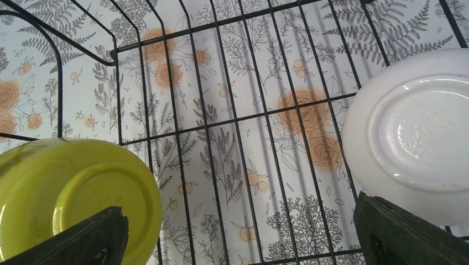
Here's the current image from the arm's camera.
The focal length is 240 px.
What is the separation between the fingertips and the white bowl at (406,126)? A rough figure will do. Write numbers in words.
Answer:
eleven centimetres
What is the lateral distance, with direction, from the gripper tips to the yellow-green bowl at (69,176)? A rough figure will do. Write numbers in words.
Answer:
left: nine centimetres
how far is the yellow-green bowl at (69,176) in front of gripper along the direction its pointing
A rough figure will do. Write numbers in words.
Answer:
three centimetres
